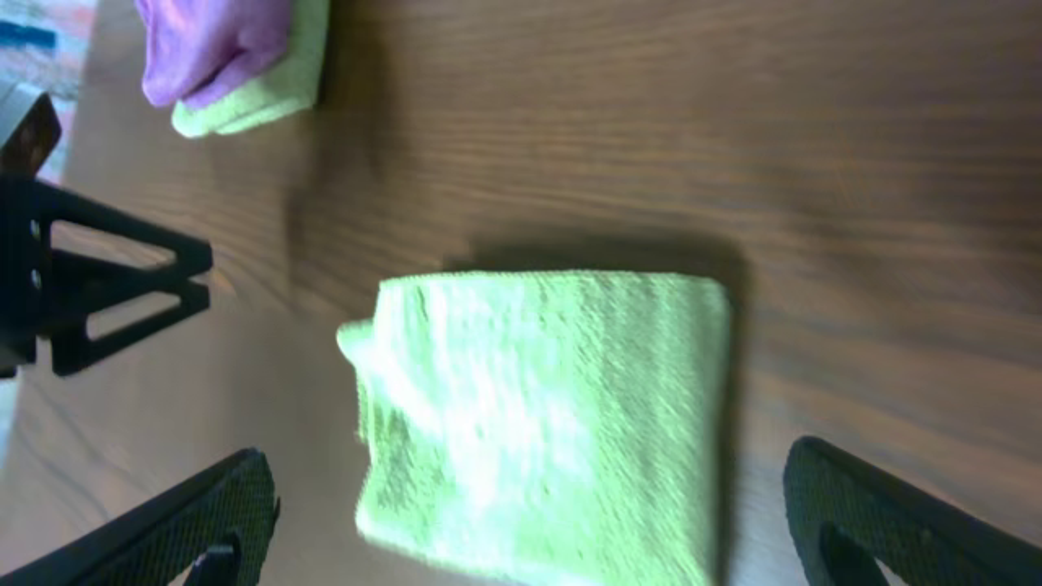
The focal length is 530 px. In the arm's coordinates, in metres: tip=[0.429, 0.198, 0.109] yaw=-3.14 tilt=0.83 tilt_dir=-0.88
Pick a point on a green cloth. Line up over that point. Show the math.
Green cloth: at (541, 375)
Going straight down, the gripper lands at: (678, 442)
Offset right in the image ≈ -0.043 m
Offset up in the image ≈ 0.021 m
Image right, in the arm's axes = (cos(yaw), sin(yaw)) = (cos(-3.14), sin(-3.14)) = (-1.000, -0.002)
Image up, in the arm's axes = (-sin(yaw), cos(yaw)) = (0.002, -1.000)
Move = offset right · image right + offset up · image up = -0.043 · (-1.000, -0.002) + 0.021 · (0.002, -1.000) = (0.043, -0.021) m
Goal = tip + move = (0.429, 0.198) + (0.043, -0.021) = (0.472, 0.177) m
Length of the move = √(0.043² + (-0.021)²) = 0.048 m
Lined up before the move (within 0.02 m)? 0.048 ≥ 0.02, so no
